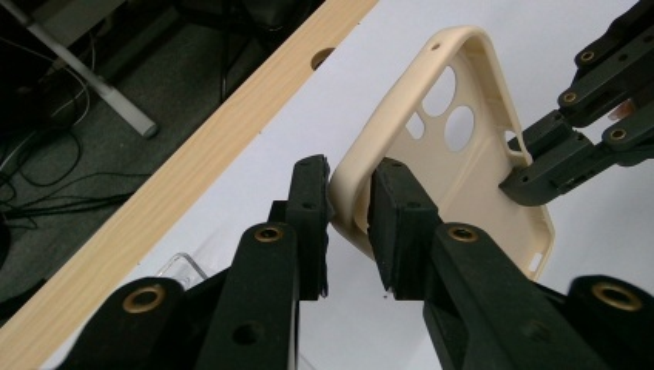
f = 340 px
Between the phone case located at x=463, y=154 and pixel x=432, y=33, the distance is 34.1 centimetres.
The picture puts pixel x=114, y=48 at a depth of 161.1 centimetres.
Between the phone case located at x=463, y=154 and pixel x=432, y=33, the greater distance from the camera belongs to pixel x=432, y=33.
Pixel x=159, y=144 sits 129.1 centimetres from the camera.
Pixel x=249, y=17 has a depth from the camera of 83.1 centimetres.
